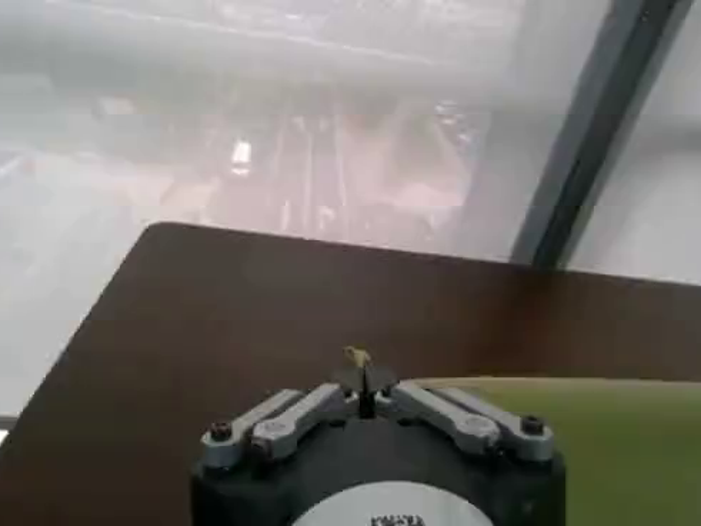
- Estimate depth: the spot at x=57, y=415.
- approx. 0.297 m
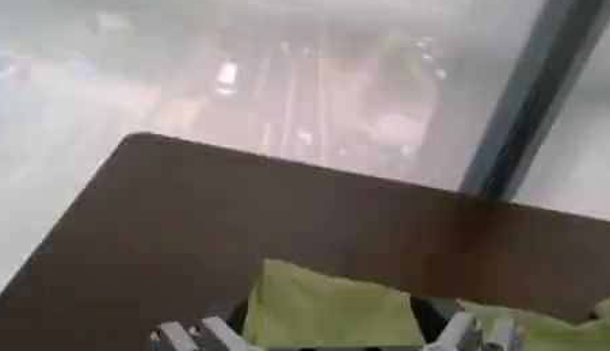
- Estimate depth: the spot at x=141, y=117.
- approx. 0.716 m
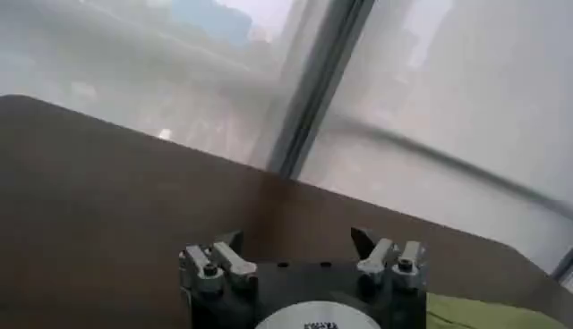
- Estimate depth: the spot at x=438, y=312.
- approx. 0.379 m
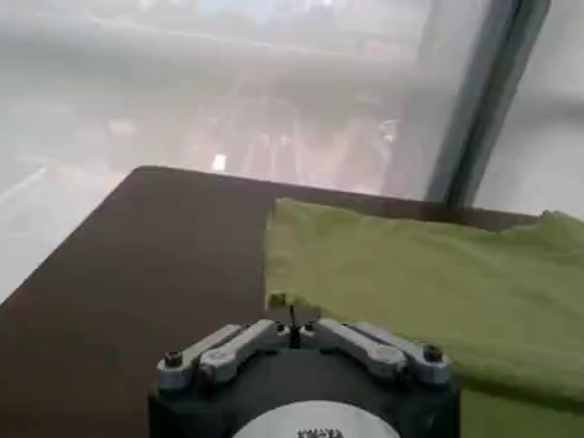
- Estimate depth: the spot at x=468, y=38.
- approx. 0.663 m
